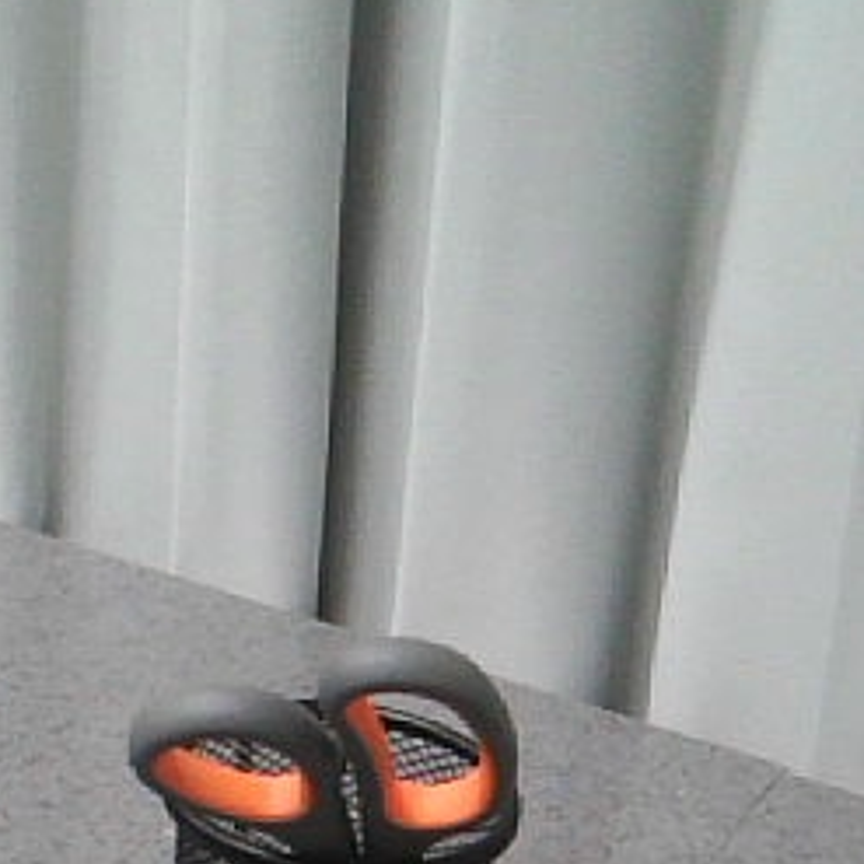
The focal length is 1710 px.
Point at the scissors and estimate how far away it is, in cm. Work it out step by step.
Pixel: (260, 764)
Endpoints: (183, 814), (508, 715)
Span in pixels = sqrt((508 - 183)^2 + (814 - 715)^2) = 340 px
Actual span: about 7.2 cm
Depth = focal length * actual span / span in pixels = 1710 * 7.2 / 340 = 36.2 cm
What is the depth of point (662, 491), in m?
0.693
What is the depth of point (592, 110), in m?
0.635
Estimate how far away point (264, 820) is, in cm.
36.1
